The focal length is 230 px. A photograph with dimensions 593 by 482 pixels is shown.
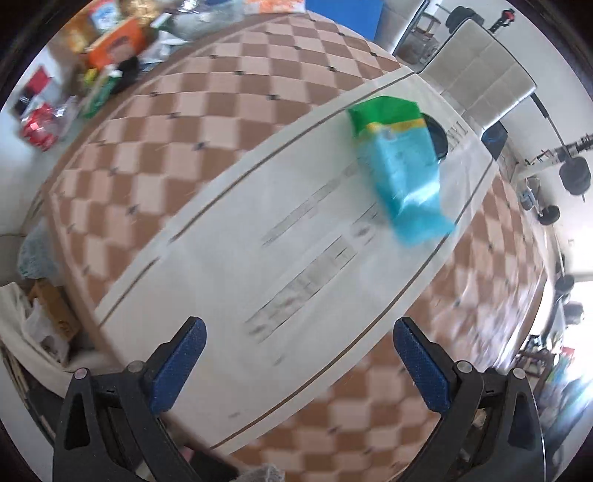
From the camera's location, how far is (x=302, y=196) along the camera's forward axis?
0.259 m

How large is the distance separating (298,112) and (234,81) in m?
0.120

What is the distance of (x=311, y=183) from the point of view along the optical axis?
0.261 metres

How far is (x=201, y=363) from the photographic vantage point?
0.235m

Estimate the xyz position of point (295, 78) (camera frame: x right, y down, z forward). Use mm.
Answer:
(-7, -265, 274)

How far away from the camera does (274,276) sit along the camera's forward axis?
25.0 cm

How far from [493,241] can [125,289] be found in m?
0.576

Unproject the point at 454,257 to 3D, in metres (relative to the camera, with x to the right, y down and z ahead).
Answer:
(0.227, 0.010, 0.275)

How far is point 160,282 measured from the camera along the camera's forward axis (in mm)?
236

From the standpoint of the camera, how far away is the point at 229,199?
0.252m

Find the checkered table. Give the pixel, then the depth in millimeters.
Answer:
(155, 156), 246 millimeters

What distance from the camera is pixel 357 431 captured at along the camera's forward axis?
24.4 cm

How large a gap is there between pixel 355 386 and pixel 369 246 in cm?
18.2

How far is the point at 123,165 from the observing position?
0.788 ft

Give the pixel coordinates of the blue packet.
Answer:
(406,174)

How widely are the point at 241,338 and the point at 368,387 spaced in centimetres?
17.6
